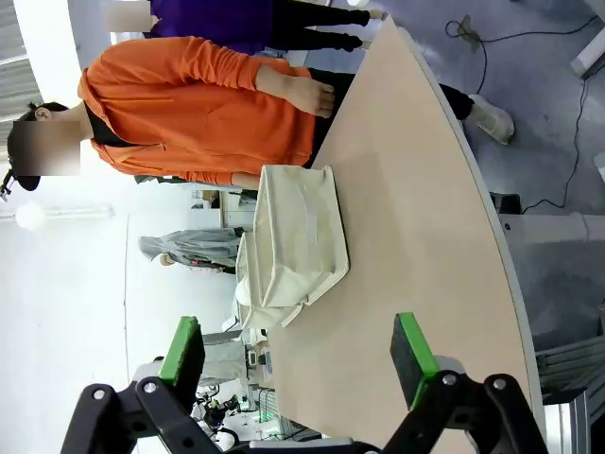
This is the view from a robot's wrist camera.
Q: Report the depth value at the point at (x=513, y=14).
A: Somewhere near 99.3 centimetres.
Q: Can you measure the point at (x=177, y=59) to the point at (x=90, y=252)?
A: Around 582.9 centimetres, point to point.
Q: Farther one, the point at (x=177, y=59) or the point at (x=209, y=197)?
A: The point at (x=209, y=197), I'd say.
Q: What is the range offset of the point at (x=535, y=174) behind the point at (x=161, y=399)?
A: 97.1 centimetres.
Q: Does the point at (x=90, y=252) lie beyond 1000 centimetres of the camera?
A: no
